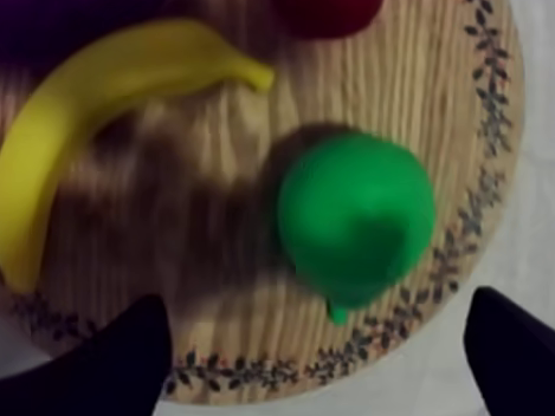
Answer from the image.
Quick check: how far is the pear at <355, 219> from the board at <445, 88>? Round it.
The straight-line distance between the pear at <355, 219> and the board at <445, 88> is 10 cm.

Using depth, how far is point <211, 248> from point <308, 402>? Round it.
The actual distance between point <211, 248> and point <308, 402> is close to 12 cm.

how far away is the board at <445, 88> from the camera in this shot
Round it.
The distance from the camera to the board at <445, 88> is 23 cm.

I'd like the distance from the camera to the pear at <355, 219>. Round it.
The camera sees the pear at <355, 219> at a depth of 18 cm.

